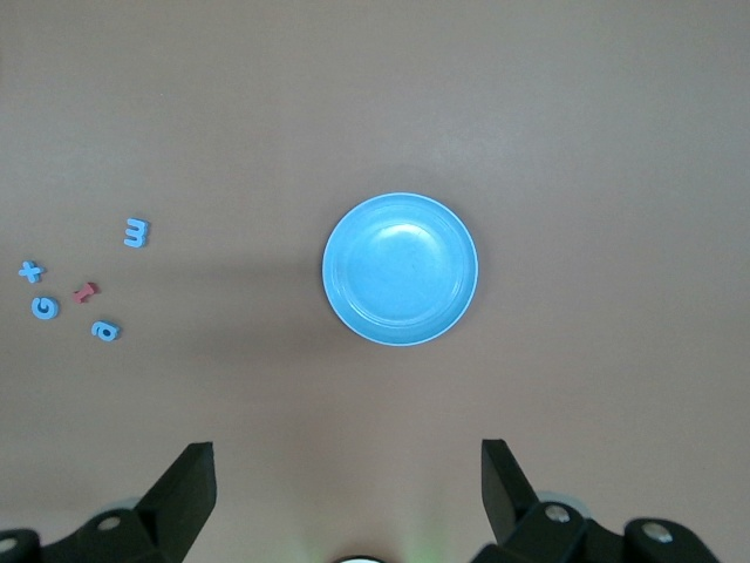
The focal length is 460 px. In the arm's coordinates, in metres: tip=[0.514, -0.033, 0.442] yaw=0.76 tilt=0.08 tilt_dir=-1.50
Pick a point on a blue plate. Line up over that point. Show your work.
Blue plate: at (400, 257)
Where the gripper would land: (383, 268)
Error right in the picture ~ 0.022 m
Error up in the picture ~ 0.015 m
Picture right, in the arm's axes = (cos(yaw), sin(yaw)) = (cos(0.76), sin(0.76)) = (0.725, 0.689)
Picture up, in the arm's axes = (-sin(yaw), cos(yaw)) = (-0.689, 0.725)
Move = error right * picture right + error up * picture up = 0.022 * (0.725, 0.689) + 0.015 * (-0.689, 0.725) = (0.006, 0.026) m
Target = tip + move = (0.514, -0.033) + (0.006, 0.026) = (0.520, -0.007) m
Distance to move = sqrt(0.006**2 + 0.026**2) = 0.027 m
Lined up before the move (within 0.02 m)? 0.027 >= 0.02, so no
